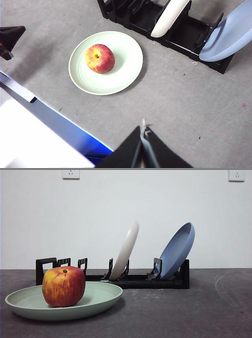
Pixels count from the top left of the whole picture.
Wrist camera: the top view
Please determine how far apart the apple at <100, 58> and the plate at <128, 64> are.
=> About 0.09m.
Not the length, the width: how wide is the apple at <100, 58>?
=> About 0.08m.
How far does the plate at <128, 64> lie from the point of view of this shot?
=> About 0.54m.
